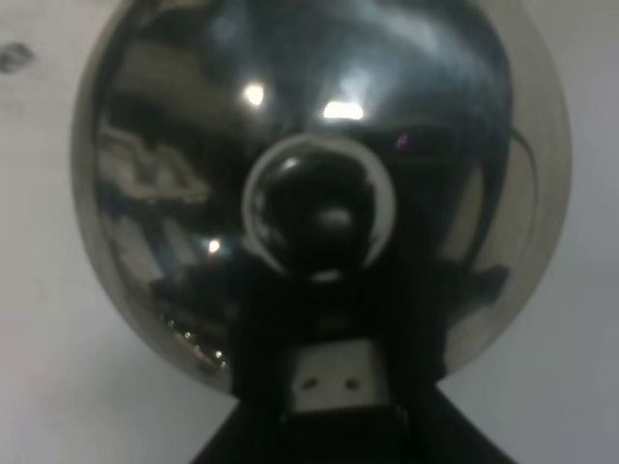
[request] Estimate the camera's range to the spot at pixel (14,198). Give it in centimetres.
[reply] 20.2
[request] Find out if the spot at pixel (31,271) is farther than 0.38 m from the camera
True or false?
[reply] False
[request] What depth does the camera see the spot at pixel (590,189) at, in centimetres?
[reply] 26.2
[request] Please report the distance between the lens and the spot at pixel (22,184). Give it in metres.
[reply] 0.201
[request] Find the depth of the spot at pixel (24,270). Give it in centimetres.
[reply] 21.2
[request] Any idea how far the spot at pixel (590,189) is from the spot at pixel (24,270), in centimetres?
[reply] 23.2
